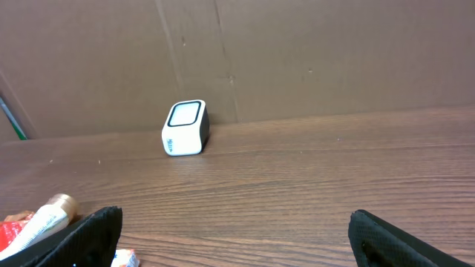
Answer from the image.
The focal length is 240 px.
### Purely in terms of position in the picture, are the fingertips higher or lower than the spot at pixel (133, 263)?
higher

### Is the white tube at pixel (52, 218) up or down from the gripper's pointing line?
down

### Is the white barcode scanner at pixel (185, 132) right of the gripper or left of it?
left

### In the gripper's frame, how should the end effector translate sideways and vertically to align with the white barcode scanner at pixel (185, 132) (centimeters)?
10.9 cm to the left, then 14.4 cm down

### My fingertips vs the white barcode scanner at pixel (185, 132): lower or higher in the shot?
lower

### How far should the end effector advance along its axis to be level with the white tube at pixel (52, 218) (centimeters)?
19.5 cm

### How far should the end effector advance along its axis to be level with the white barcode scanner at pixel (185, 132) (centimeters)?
39.8 cm

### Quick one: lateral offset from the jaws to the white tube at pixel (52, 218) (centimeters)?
27.3 cm to the left

